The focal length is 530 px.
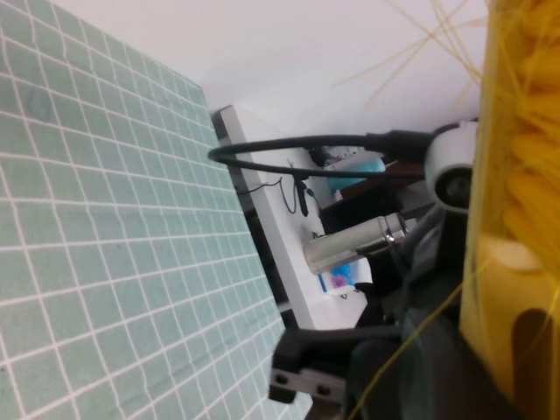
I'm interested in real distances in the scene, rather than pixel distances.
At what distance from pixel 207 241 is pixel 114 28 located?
308mm

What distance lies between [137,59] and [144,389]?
49.1 cm

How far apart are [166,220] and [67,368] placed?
27.1 centimetres

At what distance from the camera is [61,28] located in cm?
62.0

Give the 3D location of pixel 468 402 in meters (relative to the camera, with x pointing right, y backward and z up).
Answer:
(0.027, -0.076, -0.027)

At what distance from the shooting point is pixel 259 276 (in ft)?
2.87

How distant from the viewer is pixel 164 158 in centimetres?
72.6

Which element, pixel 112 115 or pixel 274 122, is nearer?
pixel 112 115

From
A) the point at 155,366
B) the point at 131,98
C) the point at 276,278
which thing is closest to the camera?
the point at 155,366

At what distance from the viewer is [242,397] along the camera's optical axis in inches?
25.54

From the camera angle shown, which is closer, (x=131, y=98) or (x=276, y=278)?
(x=131, y=98)

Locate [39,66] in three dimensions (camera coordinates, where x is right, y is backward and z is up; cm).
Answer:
(-24.7, -55.3, 15.7)

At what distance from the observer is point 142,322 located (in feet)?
1.75

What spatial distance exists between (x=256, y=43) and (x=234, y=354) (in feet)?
1.60

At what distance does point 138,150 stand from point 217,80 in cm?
31.1

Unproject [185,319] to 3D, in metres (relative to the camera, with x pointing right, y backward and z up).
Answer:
(-0.106, -0.608, -0.118)

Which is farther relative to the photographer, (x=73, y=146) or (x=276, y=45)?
(x=276, y=45)

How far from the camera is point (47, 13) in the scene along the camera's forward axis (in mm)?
606

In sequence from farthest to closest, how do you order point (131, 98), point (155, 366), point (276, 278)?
point (276, 278) > point (131, 98) > point (155, 366)

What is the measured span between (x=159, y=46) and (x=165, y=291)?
1.245 ft

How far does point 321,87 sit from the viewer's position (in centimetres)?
110.9

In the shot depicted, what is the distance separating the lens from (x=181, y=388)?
1.793 ft

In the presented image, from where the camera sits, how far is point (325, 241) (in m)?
1.10
